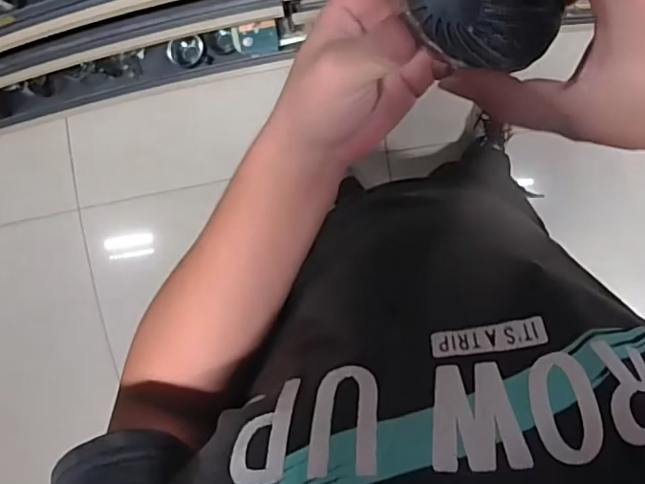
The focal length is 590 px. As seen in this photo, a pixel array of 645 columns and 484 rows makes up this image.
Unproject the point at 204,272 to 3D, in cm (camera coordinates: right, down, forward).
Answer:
(-7.4, 1.9, 36.3)

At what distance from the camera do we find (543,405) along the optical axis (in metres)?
0.23

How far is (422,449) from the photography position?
0.708 feet

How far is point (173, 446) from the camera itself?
29.8cm

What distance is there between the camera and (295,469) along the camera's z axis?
0.21 m

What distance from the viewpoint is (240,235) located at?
0.35 m

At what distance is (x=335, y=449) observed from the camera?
0.713ft

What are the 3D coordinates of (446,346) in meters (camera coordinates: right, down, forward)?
(0.058, 0.049, 0.269)

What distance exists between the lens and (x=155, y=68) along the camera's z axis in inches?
48.48

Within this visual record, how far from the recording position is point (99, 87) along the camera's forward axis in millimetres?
1240

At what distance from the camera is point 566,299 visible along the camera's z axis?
0.28 metres
